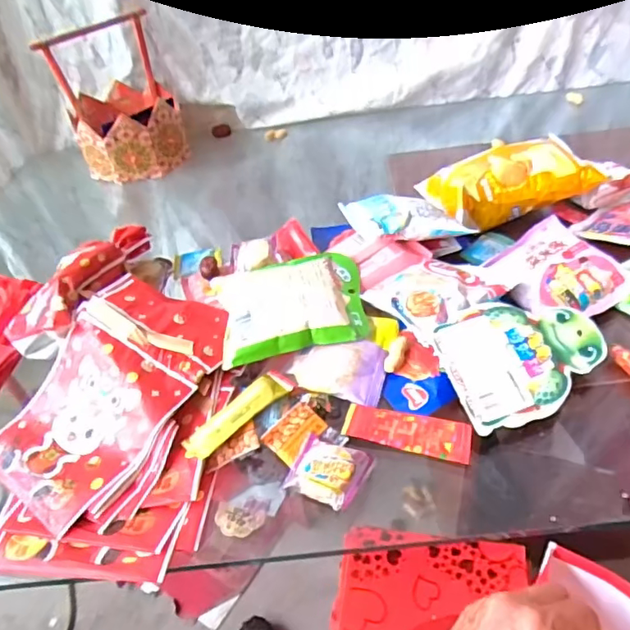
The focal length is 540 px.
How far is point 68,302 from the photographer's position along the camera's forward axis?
54.2 cm

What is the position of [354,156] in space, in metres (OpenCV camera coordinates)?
(0.077, -0.301, 1.027)

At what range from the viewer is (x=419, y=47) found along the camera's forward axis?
89.9 centimetres

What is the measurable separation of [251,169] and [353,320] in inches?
22.96

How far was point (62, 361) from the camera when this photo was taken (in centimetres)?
53.3

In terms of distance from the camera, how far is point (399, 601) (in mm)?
543

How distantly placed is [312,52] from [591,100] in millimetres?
514

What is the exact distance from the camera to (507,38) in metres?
0.893

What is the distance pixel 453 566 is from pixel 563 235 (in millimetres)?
372

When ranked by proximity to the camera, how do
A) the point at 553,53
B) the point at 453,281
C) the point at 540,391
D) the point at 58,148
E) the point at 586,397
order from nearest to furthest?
the point at 540,391 < the point at 453,281 < the point at 586,397 < the point at 553,53 < the point at 58,148

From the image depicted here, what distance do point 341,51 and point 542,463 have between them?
0.751 metres

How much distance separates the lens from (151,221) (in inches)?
42.08

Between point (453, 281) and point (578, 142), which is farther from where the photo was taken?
point (578, 142)

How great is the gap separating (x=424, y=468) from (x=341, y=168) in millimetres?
590

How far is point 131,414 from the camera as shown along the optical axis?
1.570ft

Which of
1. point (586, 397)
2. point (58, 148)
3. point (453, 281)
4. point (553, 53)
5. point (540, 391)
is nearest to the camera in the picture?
point (540, 391)

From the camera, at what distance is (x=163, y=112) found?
0.841 meters

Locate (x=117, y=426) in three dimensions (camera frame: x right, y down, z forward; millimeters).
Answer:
(-173, 99, 478)

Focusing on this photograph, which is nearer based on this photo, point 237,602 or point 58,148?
point 237,602

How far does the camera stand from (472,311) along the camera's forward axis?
48.9cm

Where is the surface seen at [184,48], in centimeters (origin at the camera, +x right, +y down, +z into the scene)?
(-21.6, -44.5, 92.0)

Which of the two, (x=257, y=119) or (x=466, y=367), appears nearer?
(x=466, y=367)

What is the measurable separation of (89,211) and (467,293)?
0.867 meters
